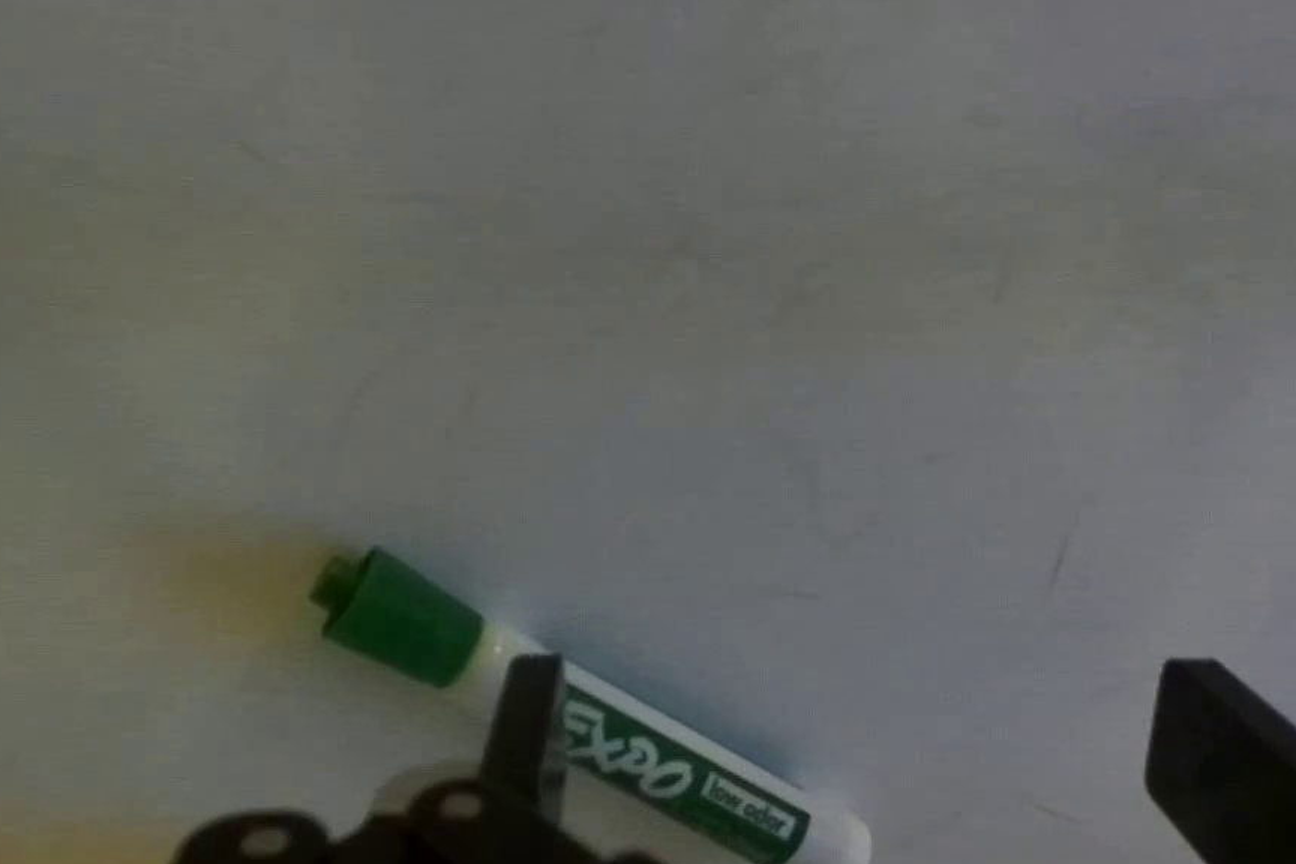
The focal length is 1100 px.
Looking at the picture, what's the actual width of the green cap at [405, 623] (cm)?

1.7 centimetres

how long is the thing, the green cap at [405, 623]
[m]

0.030 metres

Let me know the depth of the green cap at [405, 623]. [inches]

7.6 inches

